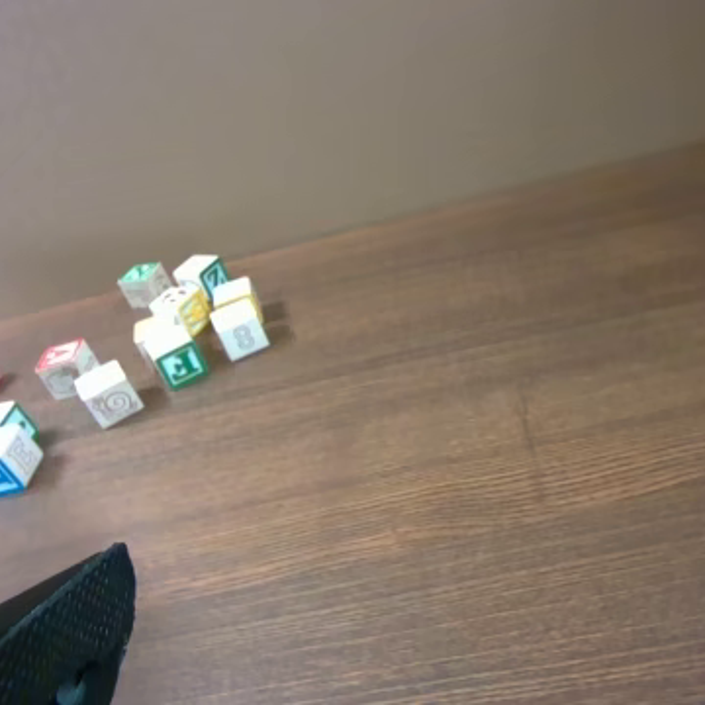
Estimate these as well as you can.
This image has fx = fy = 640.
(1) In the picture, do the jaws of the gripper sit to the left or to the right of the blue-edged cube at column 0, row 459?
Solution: Right
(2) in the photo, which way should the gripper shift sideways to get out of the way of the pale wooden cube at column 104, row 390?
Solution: Right
